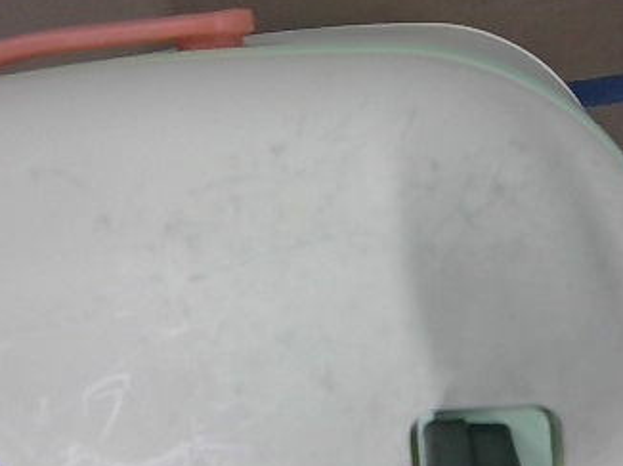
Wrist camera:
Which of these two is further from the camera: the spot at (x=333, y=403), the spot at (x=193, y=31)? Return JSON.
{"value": "spot at (x=193, y=31)"}
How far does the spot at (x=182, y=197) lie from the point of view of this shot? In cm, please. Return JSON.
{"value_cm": 15.3}
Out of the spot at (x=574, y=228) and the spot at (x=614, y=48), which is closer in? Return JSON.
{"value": "spot at (x=574, y=228)"}
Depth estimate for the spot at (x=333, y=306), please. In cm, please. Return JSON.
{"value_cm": 15.1}
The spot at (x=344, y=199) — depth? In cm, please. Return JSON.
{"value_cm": 14.7}
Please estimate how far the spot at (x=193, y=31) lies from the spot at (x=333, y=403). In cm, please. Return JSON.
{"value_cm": 8.6}
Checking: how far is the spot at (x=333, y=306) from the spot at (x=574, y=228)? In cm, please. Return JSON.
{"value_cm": 4.2}
